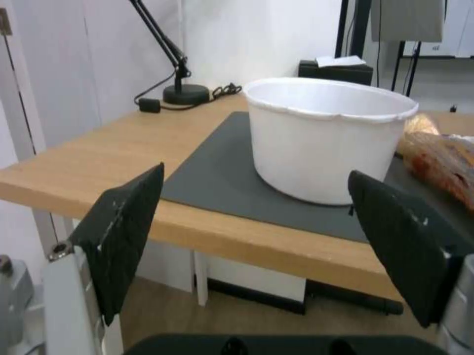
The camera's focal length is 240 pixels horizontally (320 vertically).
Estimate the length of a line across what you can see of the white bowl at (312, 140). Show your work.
Actual span ≈ 17.5 cm
Edge pixels: (251, 134), (394, 149)
Span in pixels = sqrt((394 - 251)^2 + (149 - 134)^2) = 144 px
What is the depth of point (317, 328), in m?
1.089
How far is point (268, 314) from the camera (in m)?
1.137
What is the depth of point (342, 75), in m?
0.656
